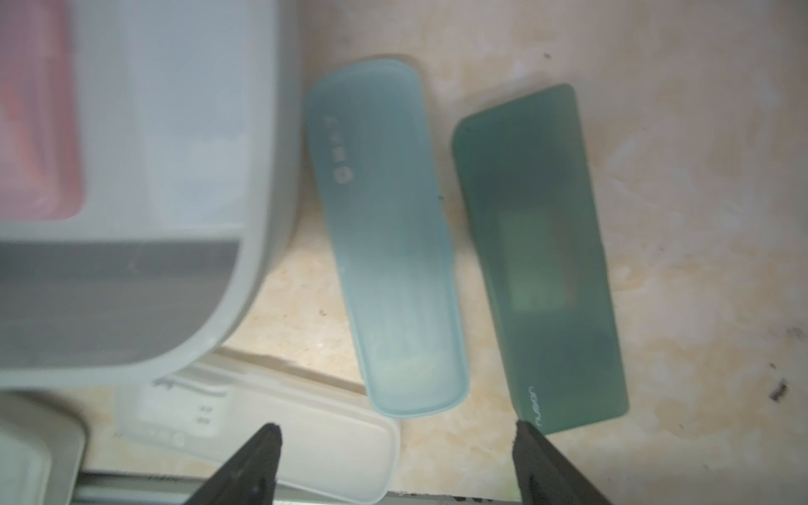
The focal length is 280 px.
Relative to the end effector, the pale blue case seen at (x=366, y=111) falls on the left.
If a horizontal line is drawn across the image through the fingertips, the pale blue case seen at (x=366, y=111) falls above it.
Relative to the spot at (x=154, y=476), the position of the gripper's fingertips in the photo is higher.
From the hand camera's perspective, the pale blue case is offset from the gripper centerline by 8.9cm up.
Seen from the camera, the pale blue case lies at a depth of 16.9cm.
